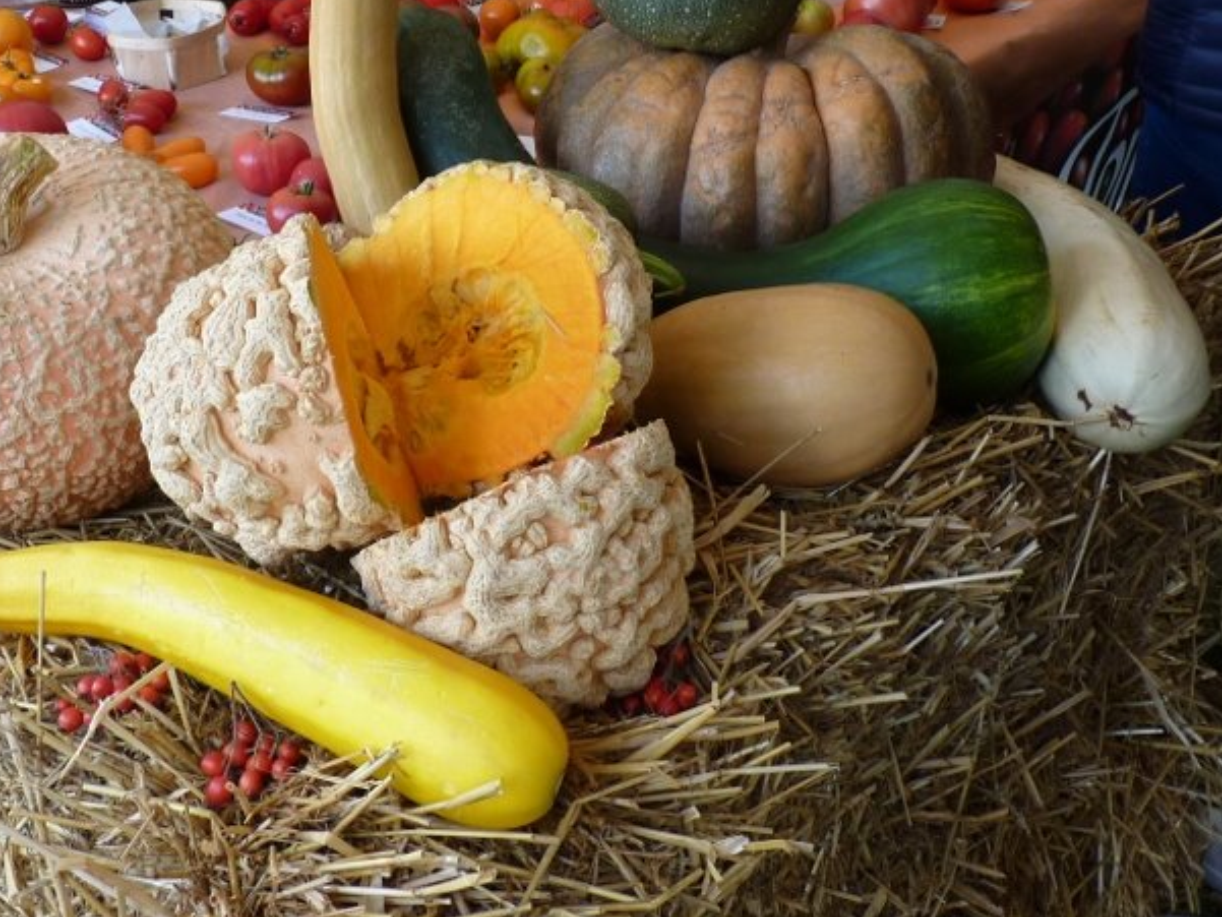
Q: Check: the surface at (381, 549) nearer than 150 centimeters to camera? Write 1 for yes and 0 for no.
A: 1
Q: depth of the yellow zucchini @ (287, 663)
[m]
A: 1.090 meters
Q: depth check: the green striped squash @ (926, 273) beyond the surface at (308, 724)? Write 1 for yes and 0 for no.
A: 1
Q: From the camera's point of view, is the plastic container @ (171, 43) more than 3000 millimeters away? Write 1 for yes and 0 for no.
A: 0
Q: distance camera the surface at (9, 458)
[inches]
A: 47.8 inches
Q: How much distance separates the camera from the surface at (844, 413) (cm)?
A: 126.1 centimeters
